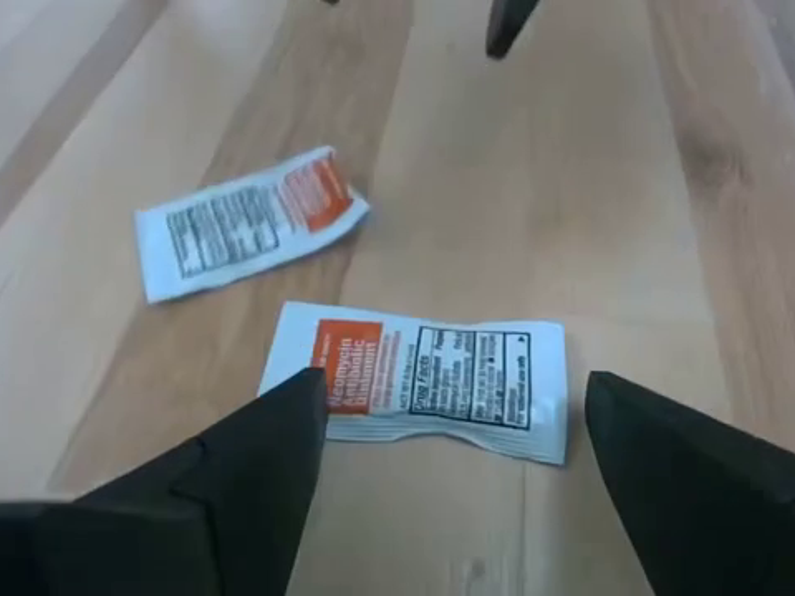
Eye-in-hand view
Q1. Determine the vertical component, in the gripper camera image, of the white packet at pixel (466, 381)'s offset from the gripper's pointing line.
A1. 0.1 cm up

